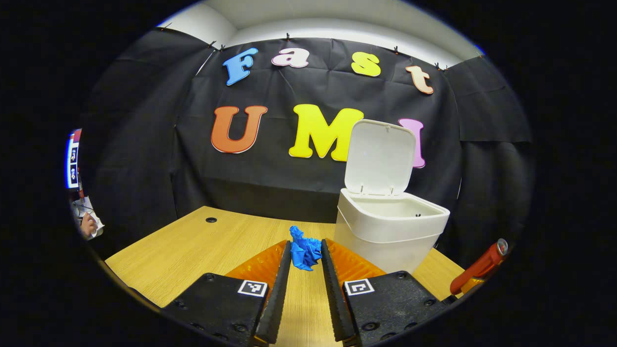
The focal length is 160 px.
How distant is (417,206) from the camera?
291 mm

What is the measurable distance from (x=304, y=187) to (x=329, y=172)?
131 mm

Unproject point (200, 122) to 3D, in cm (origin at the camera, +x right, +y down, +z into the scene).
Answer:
(-56.1, -30.4, 64.1)

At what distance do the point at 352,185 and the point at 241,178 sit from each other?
0.52m

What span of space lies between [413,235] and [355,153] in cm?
22.8

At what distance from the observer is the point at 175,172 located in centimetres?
62.9

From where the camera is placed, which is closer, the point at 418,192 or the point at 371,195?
the point at 371,195

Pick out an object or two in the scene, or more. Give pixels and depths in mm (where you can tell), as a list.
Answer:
- blue crumpled paper (304,252): 127 mm
- wooden desktop (190,246): 337 mm
- white garbage bin (387,227): 171 mm
- can (481,267)

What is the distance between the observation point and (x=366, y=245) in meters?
0.19

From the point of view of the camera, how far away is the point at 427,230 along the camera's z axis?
0.17 meters

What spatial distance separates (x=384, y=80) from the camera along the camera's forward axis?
69.7 centimetres

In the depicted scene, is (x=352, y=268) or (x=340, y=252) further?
(x=340, y=252)

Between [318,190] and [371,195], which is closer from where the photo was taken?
[371,195]

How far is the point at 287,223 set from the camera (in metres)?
0.65

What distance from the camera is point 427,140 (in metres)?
0.66

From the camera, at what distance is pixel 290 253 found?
0.12 metres

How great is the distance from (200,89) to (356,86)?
87.1 centimetres

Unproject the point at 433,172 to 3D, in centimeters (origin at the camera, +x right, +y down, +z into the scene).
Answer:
(67.5, -1.3, 65.6)
